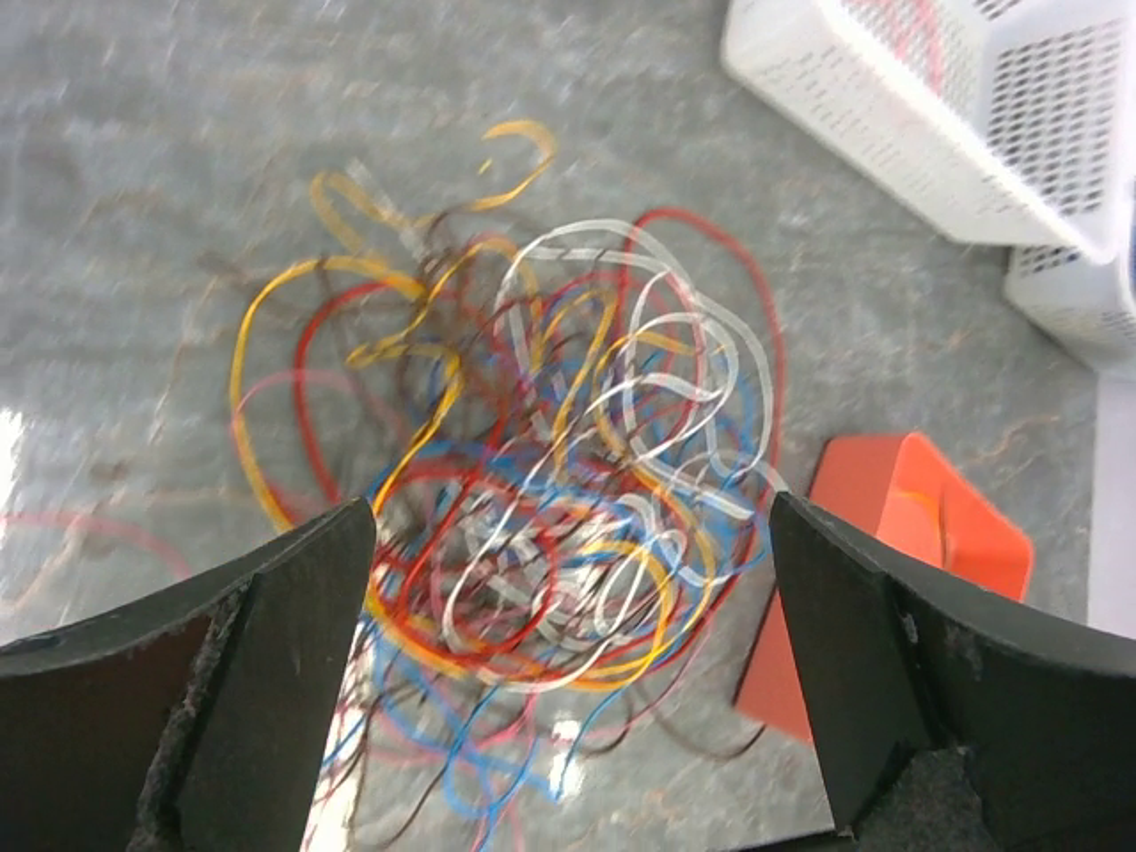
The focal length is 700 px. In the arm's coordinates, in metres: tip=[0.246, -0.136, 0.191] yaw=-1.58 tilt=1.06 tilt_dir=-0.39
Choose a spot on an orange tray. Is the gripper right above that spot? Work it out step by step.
Orange tray: at (906, 504)
Spot straight below the gripper: (347, 496)
Error right in the image ≈ 0.404 m
Error up in the image ≈ -0.015 m
Image right, in the arm's axes = (cos(yaw), sin(yaw)) = (cos(-1.58), sin(-1.58)) = (-0.009, -1.000)
Image up, in the arm's axes = (-sin(yaw), cos(yaw)) = (1.000, -0.009)
Move = error right × image right + error up × image up = 0.404 × (-0.009, -1.000) + (-0.015) × (1.000, -0.009) = (-0.019, -0.404) m
Target = tip + move = (0.246, -0.136) + (-0.019, -0.404) = (0.227, -0.540) m
Distance to move = √((-0.019)² + (-0.404)²) = 0.404 m
Lined up (within 0.02 m)? 0.404 ≥ 0.02, so no
